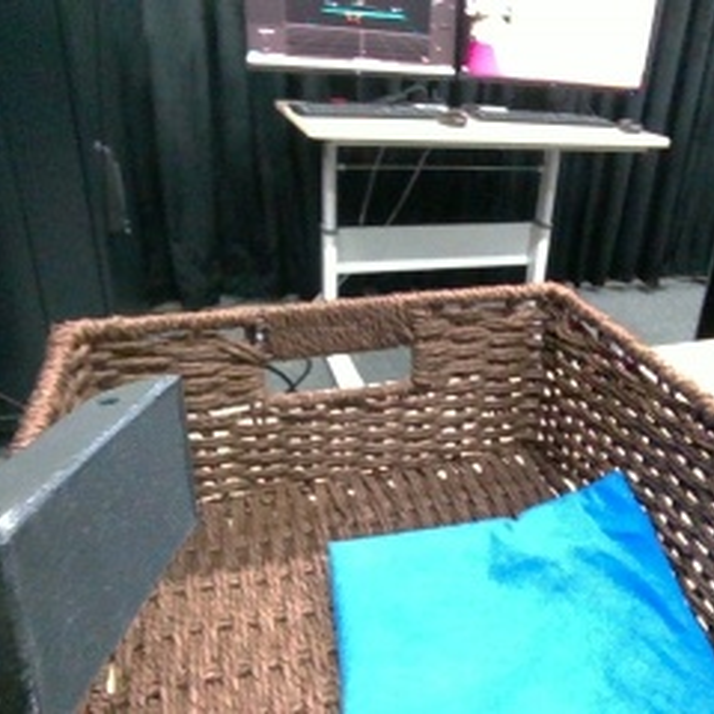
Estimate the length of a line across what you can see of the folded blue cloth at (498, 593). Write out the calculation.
Physical size ≈ 15.6 cm
Endpoints: (334, 593), (682, 593)
Size in the image = 682 - 334 = 348 px
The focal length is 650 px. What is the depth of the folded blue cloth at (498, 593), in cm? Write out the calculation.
Distance = focal length × physical size / size in the image = 650 × 15.6 / 348 = 29.1 cm
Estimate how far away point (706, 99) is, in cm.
260.6
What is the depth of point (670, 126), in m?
2.607
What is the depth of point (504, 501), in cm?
38.2
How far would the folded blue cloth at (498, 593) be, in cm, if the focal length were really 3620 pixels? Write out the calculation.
Distance = focal length × physical size / size in the image = 3620 × 15.6 / 348 = 162.3 cm
